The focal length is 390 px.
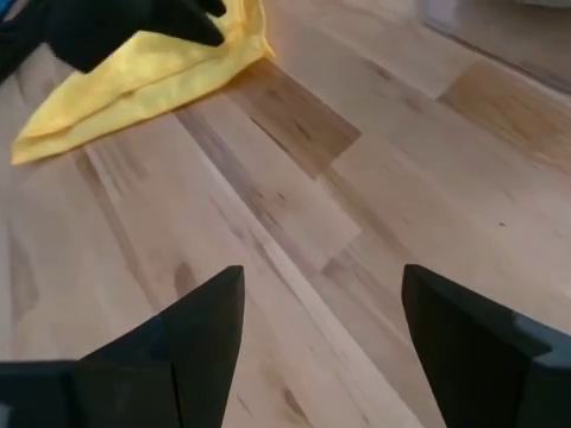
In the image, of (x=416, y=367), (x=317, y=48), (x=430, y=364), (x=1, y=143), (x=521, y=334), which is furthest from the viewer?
(x=1, y=143)

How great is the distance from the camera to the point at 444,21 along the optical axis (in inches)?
9.99

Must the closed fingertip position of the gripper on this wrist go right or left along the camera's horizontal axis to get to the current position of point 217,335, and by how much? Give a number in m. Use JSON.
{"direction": "left", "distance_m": 0.026}

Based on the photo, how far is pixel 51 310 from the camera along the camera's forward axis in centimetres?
30.4

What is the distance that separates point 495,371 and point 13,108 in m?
0.562

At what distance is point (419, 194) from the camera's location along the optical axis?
8.50 inches

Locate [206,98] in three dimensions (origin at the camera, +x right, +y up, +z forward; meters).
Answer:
(-0.066, 0.098, 0.325)

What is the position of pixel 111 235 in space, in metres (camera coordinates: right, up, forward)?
(-0.138, -0.017, 0.308)

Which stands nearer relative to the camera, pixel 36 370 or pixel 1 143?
pixel 36 370

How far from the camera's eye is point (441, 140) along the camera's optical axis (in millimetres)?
223

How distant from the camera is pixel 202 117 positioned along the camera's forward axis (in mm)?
317

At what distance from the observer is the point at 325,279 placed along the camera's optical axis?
22.0 centimetres

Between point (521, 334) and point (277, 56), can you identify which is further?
point (277, 56)

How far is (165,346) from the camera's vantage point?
0.204 ft

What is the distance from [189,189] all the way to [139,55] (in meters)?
0.158

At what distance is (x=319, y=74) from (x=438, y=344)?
238mm

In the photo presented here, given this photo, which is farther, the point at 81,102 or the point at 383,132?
the point at 81,102

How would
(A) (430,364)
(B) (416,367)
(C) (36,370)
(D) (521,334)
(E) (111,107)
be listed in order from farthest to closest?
(E) (111,107)
(B) (416,367)
(A) (430,364)
(D) (521,334)
(C) (36,370)

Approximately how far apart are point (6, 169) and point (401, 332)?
437 mm

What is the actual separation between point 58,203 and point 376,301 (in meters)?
0.302

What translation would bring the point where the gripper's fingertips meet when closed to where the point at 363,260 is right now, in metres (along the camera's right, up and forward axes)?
(0.031, -0.007, 0.106)

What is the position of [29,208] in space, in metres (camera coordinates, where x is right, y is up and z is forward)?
(-0.245, 0.005, 0.370)

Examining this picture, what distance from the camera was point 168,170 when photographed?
0.310 meters

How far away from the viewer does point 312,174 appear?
0.824 feet

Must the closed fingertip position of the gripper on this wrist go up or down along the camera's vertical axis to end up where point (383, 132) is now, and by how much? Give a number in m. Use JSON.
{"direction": "up", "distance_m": 0.070}

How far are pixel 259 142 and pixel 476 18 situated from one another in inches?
6.44

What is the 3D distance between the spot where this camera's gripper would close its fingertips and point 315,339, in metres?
0.112
